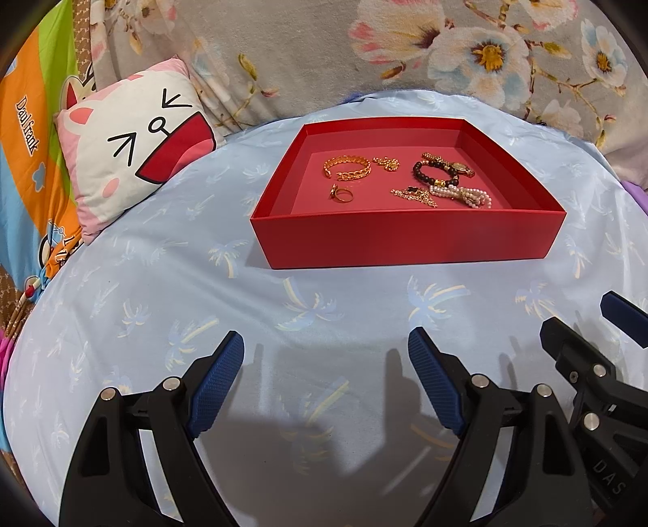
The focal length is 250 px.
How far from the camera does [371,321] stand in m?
0.15

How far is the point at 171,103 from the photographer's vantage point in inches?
14.06

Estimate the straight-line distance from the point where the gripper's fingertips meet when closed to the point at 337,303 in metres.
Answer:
0.04

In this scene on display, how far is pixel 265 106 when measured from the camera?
464mm

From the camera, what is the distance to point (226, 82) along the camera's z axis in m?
0.42

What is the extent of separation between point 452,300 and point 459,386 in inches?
3.75

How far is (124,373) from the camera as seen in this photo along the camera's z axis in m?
0.14

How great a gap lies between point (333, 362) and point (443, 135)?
1.139 ft

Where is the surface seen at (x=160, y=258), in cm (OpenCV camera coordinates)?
(-17.7, -0.6, 22.9)

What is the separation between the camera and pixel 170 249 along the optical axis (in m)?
0.24

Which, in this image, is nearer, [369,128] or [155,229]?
[155,229]

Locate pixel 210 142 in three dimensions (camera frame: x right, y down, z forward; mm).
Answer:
(-238, -254, 438)

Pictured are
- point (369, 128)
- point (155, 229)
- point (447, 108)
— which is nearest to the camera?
point (155, 229)

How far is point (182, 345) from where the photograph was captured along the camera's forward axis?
0.499ft

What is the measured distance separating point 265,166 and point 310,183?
10.9 cm

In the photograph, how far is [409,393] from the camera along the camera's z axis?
114 mm

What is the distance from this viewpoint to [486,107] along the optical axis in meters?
0.32

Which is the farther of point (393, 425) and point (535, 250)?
point (535, 250)

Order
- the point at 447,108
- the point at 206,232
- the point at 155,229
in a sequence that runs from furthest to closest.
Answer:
the point at 447,108
the point at 155,229
the point at 206,232

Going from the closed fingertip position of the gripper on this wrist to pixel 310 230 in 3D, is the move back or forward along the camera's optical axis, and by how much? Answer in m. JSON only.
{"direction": "forward", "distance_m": 0.032}

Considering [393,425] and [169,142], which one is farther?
[169,142]

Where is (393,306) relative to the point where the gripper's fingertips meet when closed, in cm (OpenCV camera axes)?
(4.5, -0.7, 2.4)

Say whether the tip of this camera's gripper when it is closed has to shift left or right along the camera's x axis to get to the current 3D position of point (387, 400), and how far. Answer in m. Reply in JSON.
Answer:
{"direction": "right", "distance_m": 0.033}

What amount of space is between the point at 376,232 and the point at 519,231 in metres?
0.11

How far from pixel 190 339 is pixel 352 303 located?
118mm

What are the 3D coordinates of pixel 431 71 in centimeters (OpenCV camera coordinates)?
(20.3, -36.4, 33.5)

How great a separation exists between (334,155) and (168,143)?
326 millimetres
